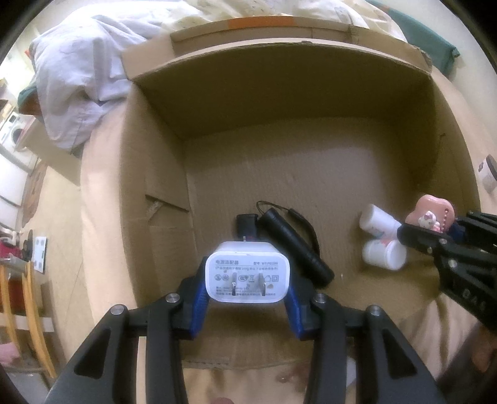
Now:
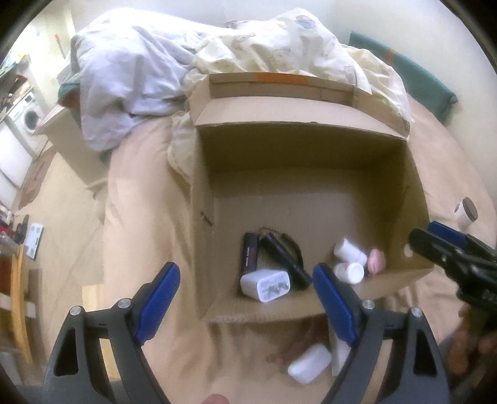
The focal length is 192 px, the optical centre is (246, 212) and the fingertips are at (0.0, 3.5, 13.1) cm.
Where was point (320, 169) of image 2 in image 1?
[326, 118]
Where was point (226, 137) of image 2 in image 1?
[179, 85]
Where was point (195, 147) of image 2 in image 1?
[130, 105]
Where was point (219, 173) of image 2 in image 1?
[190, 140]
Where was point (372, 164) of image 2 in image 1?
[391, 109]
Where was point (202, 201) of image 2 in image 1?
[152, 180]
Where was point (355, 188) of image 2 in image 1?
[375, 141]
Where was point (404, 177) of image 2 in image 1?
[436, 123]
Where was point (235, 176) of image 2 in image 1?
[213, 140]
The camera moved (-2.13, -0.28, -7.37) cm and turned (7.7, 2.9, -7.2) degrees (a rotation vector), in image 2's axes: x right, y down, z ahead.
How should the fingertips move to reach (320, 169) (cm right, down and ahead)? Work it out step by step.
Same point in image 1: (326, 118)
Lens distortion: too large to triangulate
Depth by eye: about 27.6 cm
Right of the camera: about 11.4 cm
Down from the camera: about -6.6 cm
From the fingertips = (right, down, depth) - fingertips = (11.4, -6.6, 27.6) - (0.0, 3.5, 13.1) = (11.4, -10.1, 14.5) cm
Between the fingers? no
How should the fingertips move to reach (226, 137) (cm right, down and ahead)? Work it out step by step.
Same point in image 1: (179, 85)
Lens distortion: too large to triangulate
Depth by eye: about 19.3 cm
Right of the camera: about -2.2 cm
Down from the camera: about -8.0 cm
From the fingertips = (right, down, depth) - fingertips = (-2.2, -8.0, 19.3) - (0.0, 3.5, 13.1) = (-2.2, -11.5, 6.2) cm
Between the fingers? no
